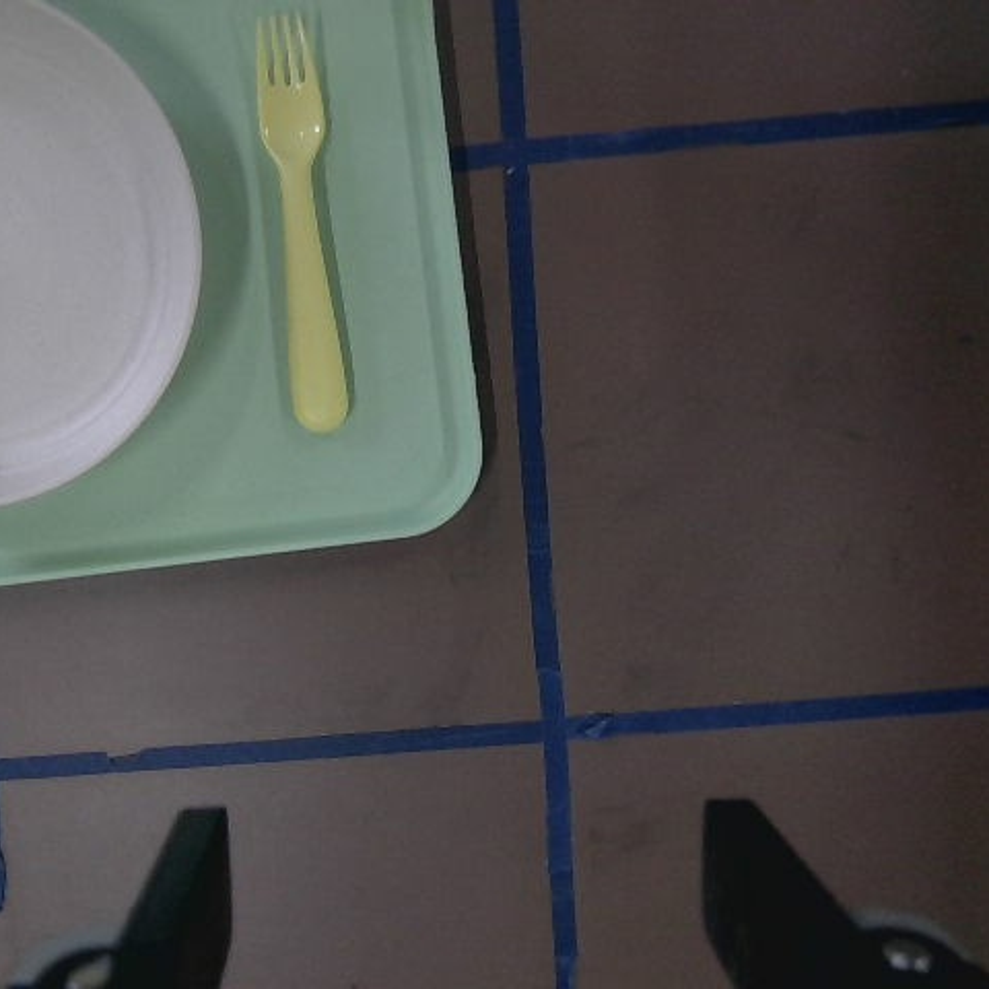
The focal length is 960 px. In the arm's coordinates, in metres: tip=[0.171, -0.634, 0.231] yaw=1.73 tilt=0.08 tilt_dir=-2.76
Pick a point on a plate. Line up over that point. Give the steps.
Plate: at (42, 194)
Spot straight below the gripper: (437, 622)
Error right in the picture: about -0.154 m
Error up in the picture: about 0.177 m
Picture right, in the arm's axes = (cos(yaw), sin(yaw)) = (cos(1.73), sin(1.73)) = (-0.159, 0.987)
Picture up, in the arm's axes = (-sin(yaw), cos(yaw)) = (-0.987, -0.159)
Move = error right * picture right + error up * picture up = -0.154 * (-0.159, 0.987) + 0.177 * (-0.987, -0.159) = (-0.150, -0.180) m
Target = tip + move = (0.171, -0.634) + (-0.150, -0.180) = (0.021, -0.814) m
Length of the move = sqrt((-0.150)^2 + (-0.180)^2) = 0.234 m
Lined up before the move (within 0.02 m)? 0.234 >= 0.02, so no
